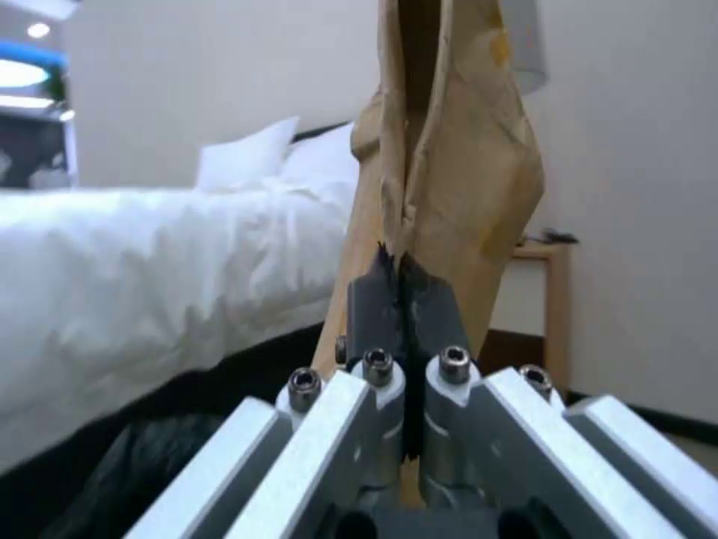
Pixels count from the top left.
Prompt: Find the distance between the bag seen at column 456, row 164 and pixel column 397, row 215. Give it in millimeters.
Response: 37 millimeters

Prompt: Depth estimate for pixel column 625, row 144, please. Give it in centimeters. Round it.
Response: 113 centimeters

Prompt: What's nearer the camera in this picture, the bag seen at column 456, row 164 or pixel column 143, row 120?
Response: the bag seen at column 456, row 164

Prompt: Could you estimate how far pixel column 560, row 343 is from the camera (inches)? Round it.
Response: 41 inches

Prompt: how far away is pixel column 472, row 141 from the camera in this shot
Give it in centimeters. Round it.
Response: 16 centimeters

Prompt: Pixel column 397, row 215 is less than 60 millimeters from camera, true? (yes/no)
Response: no

